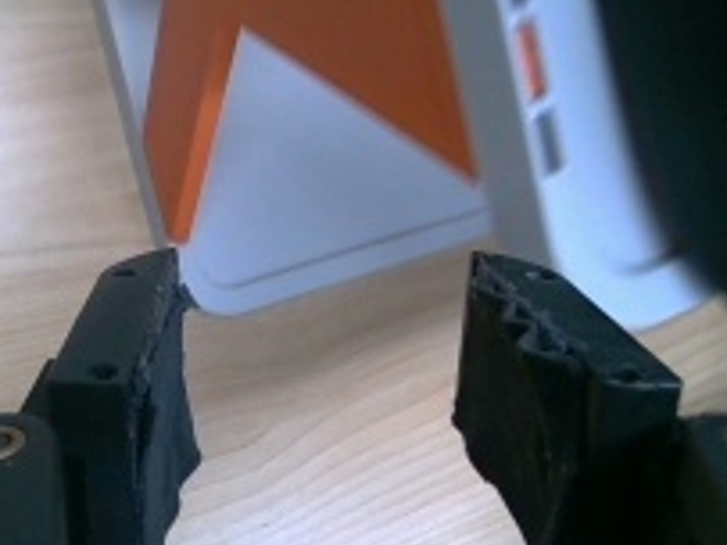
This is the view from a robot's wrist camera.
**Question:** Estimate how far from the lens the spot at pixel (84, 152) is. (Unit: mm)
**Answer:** 254

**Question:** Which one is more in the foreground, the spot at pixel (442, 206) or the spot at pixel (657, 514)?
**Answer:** spot at pixel (657, 514)

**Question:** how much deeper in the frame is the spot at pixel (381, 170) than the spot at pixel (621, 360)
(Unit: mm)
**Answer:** 233

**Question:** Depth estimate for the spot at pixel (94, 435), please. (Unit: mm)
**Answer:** 74

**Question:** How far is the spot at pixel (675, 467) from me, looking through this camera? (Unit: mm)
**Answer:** 78

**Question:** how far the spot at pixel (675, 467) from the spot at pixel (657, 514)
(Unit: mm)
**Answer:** 6

